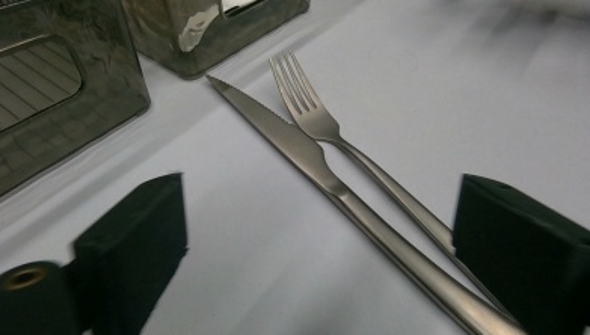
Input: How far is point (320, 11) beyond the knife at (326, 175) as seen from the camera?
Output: 5 inches
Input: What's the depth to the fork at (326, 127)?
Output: 8 inches
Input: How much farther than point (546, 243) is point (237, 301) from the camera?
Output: 3 inches
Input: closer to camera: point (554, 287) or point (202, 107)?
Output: point (554, 287)
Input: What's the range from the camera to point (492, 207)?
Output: 3 inches
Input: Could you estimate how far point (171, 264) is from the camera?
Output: 3 inches
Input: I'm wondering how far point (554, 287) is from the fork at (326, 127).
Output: 6 inches
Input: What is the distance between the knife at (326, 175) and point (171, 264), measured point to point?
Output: 4 inches
